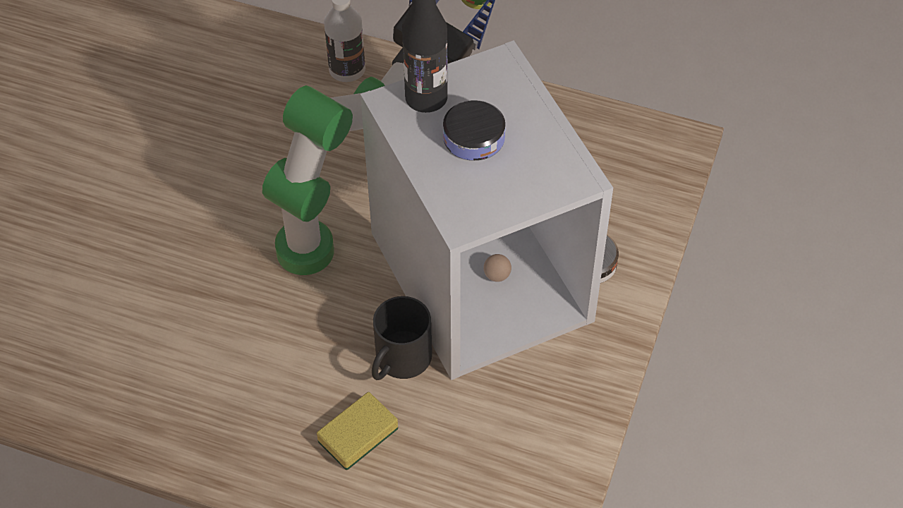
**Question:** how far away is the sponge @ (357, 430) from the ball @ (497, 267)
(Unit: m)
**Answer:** Close to 0.34 m.

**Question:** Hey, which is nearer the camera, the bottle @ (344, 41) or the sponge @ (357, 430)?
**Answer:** Closer: the sponge

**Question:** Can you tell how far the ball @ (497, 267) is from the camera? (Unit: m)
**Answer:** 2.25 m, roughly.

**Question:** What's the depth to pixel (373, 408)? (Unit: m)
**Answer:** Roughly 2.13 m from the viewpoint.

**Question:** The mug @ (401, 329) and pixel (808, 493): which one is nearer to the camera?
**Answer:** That would be the mug @ (401, 329).

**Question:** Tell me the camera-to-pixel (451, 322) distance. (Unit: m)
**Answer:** About 2.07 m.

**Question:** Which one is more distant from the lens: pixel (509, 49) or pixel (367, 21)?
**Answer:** Looks like pixel (367, 21).

